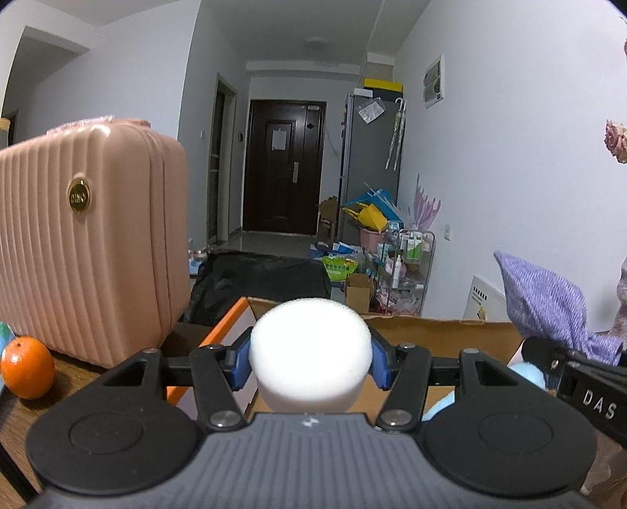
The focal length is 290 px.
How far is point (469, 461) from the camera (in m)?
0.041
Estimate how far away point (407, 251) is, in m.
1.676
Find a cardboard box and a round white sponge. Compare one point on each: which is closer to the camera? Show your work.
Cardboard box: at (357, 289), depth ≈ 191.2 cm
Round white sponge: at (310, 347), depth ≈ 11.8 cm
Compare the depths: 11.8 < 191.2
Answer: round white sponge
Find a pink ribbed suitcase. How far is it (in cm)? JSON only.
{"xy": [94, 273], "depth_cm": 18.8}
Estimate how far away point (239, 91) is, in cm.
351.0
